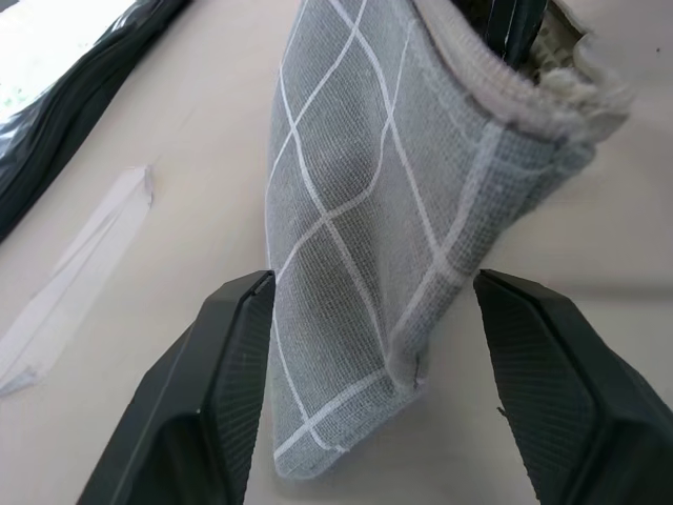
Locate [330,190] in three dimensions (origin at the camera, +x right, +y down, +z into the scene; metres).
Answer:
(-0.002, -0.020, 0.126)

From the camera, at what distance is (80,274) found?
0.810ft

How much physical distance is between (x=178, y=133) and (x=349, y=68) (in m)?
0.24

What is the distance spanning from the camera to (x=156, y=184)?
0.922ft

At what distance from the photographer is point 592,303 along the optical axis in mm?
118

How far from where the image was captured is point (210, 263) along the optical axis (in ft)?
0.67

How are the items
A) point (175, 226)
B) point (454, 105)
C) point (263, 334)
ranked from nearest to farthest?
point (454, 105) < point (263, 334) < point (175, 226)

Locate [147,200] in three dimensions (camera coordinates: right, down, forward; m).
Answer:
(-0.124, -0.037, 0.272)

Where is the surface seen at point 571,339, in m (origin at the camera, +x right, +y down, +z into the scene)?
(0.039, 0.014, 0.068)

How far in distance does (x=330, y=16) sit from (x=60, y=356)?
0.20 meters

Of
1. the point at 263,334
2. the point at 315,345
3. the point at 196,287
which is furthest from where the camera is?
the point at 196,287

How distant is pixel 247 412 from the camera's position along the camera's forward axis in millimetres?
74

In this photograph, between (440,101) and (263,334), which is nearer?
(440,101)

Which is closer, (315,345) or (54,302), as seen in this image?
(315,345)

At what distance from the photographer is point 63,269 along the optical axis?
258 millimetres

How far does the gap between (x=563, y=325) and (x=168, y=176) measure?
0.882 feet

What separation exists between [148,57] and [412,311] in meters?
0.55

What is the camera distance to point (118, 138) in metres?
0.37

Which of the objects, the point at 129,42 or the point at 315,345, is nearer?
the point at 315,345

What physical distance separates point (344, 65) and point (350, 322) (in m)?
0.08

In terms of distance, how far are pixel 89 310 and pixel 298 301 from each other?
15.6cm

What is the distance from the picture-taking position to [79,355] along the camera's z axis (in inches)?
7.89

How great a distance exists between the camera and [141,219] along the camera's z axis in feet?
0.85
